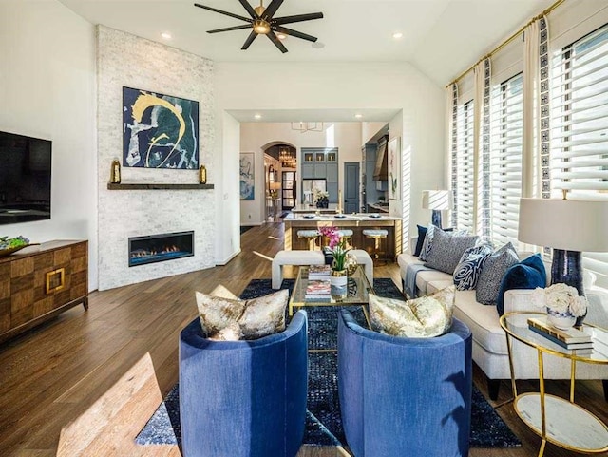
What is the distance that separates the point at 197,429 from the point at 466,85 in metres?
5.91

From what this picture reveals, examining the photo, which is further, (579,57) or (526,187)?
(526,187)

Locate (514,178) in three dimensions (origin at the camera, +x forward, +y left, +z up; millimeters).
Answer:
(4086, -2468, 590)

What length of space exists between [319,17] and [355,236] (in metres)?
3.88

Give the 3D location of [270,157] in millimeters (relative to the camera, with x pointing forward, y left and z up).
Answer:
(15883, 1537, 3248)

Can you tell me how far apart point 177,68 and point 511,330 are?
19.6 feet

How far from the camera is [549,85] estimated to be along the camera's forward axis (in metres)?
3.29

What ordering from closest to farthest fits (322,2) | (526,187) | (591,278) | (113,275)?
(591,278) → (526,187) → (322,2) → (113,275)

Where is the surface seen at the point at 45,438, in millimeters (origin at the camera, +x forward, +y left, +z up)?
(1959, 1455, -1180)

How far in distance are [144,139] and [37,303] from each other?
9.87 ft

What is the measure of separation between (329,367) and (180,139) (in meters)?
4.64

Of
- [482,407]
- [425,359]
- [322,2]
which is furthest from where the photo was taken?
[322,2]

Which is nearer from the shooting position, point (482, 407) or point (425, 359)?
point (425, 359)

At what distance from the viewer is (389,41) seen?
5445 mm

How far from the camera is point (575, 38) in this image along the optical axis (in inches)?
118

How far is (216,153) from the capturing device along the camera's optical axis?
6434mm

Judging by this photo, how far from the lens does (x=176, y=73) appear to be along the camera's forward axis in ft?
19.0

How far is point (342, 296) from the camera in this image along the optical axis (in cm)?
297

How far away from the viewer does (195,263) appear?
245 inches

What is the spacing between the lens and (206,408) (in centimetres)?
157

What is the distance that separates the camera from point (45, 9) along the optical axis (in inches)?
159

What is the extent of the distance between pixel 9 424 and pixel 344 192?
11290 millimetres

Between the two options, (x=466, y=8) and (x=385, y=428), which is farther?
(x=466, y=8)
